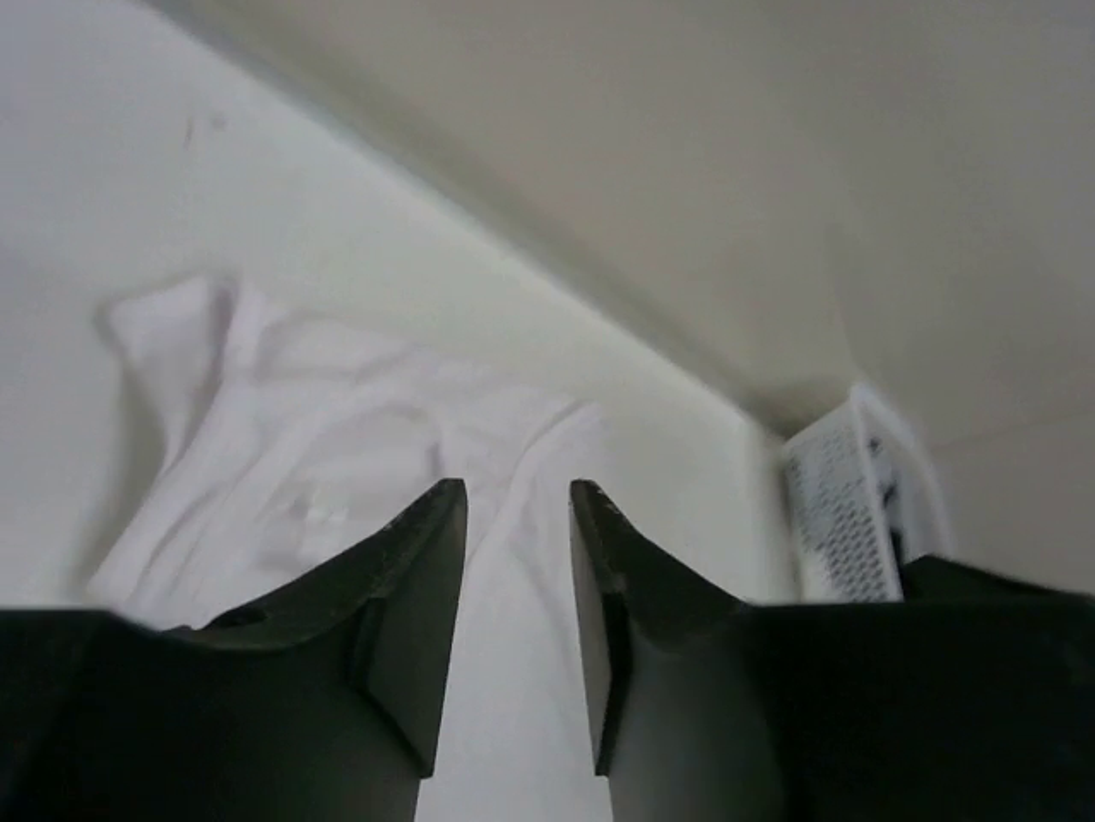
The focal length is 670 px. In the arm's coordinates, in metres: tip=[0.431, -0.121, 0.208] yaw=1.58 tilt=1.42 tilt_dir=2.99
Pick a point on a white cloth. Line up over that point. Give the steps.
White cloth: at (310, 427)
Spot straight below the gripper: (182, 617)
Error right in the image ≈ 0.040 m
Error up in the image ≈ 0.102 m
Image right, in the arm's axes = (cos(yaw), sin(yaw)) = (cos(1.58), sin(1.58)) = (-0.009, 1.000)
Image up, in the arm's axes = (-sin(yaw), cos(yaw)) = (-1.000, -0.009)
Move = error right × image right + error up × image up = 0.040 × (-0.009, 1.000) + 0.102 × (-1.000, -0.009) = (-0.102, 0.039) m
New position = tip + move = (0.431, -0.121) + (-0.102, 0.039) = (0.329, -0.082) m
Length of the move = √((-0.102)² + 0.039²) = 0.109 m
Lined up to begin with (within 0.02 m)? 0.109 ≥ 0.02, so no
